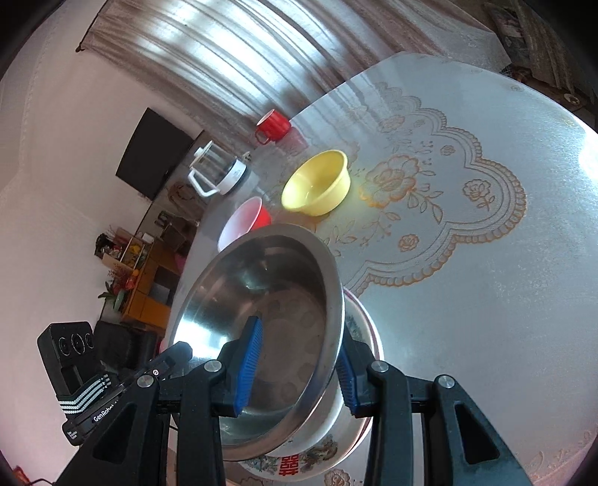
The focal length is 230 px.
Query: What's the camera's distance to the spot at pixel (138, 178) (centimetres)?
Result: Around 197.0 cm.
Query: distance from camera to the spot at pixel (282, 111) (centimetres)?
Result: Estimated at 153.7 cm.
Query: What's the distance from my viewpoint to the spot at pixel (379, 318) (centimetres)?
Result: 19.0 cm or so.
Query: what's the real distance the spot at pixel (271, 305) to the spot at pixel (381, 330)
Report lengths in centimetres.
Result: Estimated: 9.7 cm.
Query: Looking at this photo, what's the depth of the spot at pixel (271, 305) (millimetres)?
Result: 189 mm or so.
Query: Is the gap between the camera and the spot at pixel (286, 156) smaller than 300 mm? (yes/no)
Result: No
